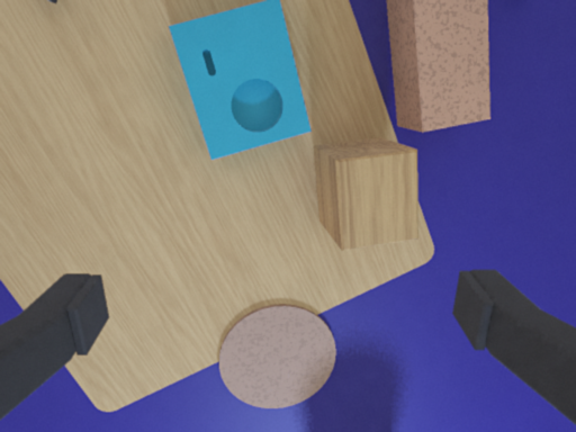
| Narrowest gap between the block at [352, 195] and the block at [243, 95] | 0.014 meters |
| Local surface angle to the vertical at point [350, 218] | 90 deg |
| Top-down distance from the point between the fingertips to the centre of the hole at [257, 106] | 0.037 meters |
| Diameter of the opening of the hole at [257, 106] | 0.033 meters |
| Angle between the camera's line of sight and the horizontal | 71 deg |
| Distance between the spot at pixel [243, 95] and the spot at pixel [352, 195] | 0.097 meters |
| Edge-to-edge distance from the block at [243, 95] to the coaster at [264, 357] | 0.127 meters |
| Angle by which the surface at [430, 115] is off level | 0 deg |
